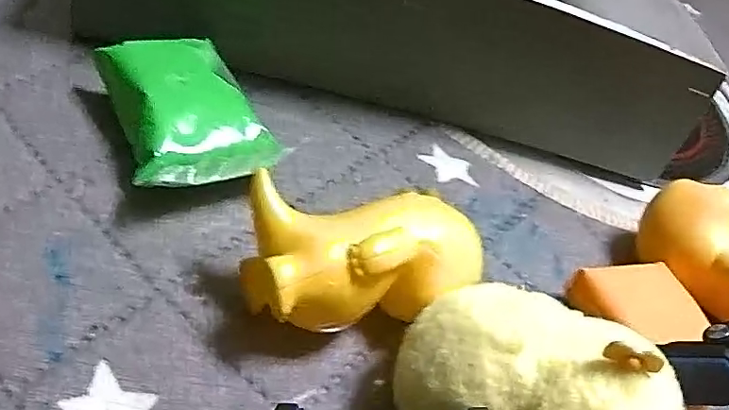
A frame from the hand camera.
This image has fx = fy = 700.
### If the chick seen at (532, 382) and the yellow rubber toy seen at (371, 258) got mixed up and traded places, where would the yellow rubber toy seen at (371, 258) sit relative to the chick seen at (532, 382) afterward, right or left?
right

### Starting at the middle of the photo, does the path to the chick seen at (532, 382) head towards or away from the right border?
towards

### If the yellow duck seen at (711, 240) tows the yellow rubber toy seen at (371, 258) behind it, which way is the pair heading in the image, left or right?
right

### If this photo were rotated 180 degrees, which side would the orange block seen at (636, 296) be on, right or left?
left

### If I flick the yellow duck seen at (711, 240) sideways toward whichever left-or-right border of the image is farthest, does it go left or right?
left

